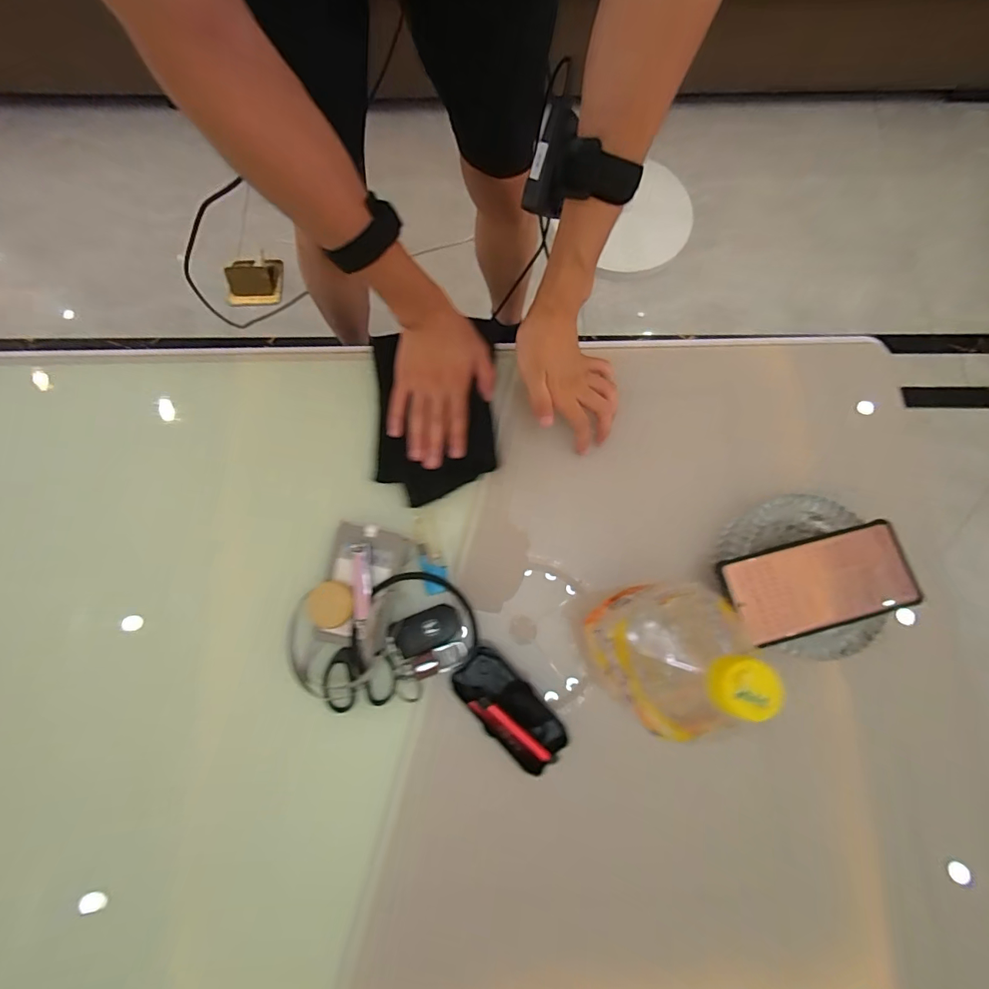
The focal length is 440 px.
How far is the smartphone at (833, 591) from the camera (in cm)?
39.0
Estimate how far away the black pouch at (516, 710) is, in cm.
38.6
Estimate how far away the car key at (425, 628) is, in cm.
40.5
